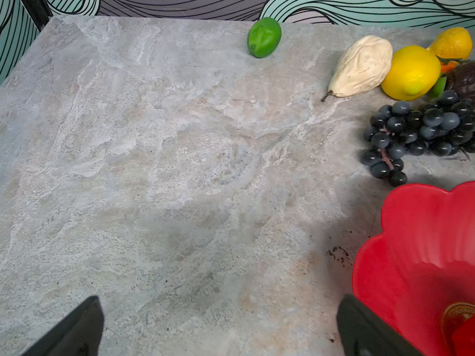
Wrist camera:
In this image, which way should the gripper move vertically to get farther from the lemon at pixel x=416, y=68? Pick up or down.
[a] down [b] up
a
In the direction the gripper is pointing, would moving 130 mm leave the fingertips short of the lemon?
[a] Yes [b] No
a
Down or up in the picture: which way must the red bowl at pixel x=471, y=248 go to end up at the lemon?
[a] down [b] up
b
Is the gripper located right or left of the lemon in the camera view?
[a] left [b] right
a
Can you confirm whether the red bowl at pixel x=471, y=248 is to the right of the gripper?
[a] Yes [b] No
a
